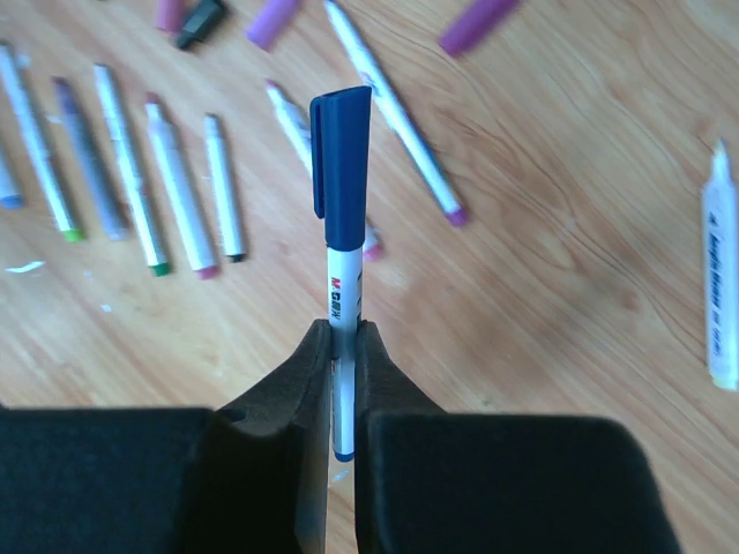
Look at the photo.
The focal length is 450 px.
Q1. Given 30 cm, is the surface at column 709, row 317 nearer the camera than that?
A1. Yes.

Q2. depth of the surface at column 286, row 523
Give it in cm. Reply in plain English.
A2. The distance from the camera to the surface at column 286, row 523 is 6.3 cm.

Q3. So is the surface at column 102, row 82 further from the camera than 50 cm, would you say?
A3. No.

Q4. Is the gap between the camera and the surface at column 298, row 277 smaller than 60 cm?
A4. Yes.

Q5. How far does the camera sit from the surface at column 509, row 124? Give it in cm. Reply in plain English.
A5. The depth at the surface at column 509, row 124 is 21.7 cm.

Q6. Give me the depth of the surface at column 572, row 158. Give it in cm. Reply in plain English.
A6. From where the picture was taken, the surface at column 572, row 158 is about 21.3 cm away.

Q7. Under 30 cm from the camera, the surface at column 682, row 302?
A7. Yes.

